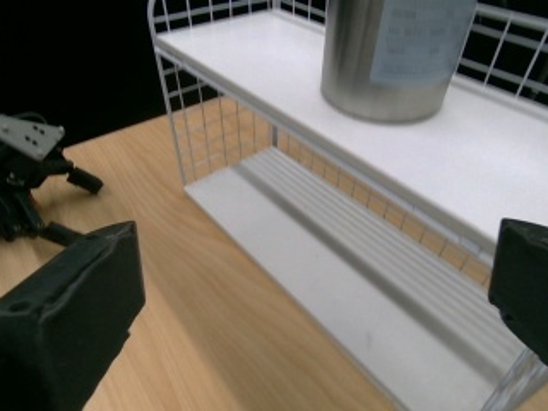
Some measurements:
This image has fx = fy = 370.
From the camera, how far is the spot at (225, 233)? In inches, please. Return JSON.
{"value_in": 17.3}
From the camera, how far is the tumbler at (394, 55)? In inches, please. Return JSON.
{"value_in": 8.4}
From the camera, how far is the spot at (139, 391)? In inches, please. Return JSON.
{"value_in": 12.4}
